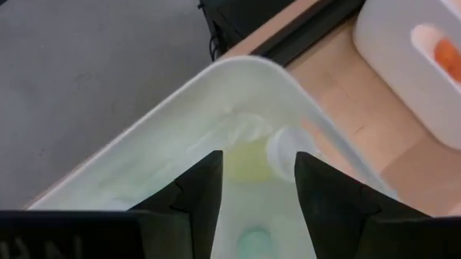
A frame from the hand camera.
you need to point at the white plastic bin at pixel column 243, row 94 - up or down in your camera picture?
Up
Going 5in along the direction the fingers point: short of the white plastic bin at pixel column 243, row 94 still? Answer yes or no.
No
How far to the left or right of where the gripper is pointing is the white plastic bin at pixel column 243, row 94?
Left: 0.3in
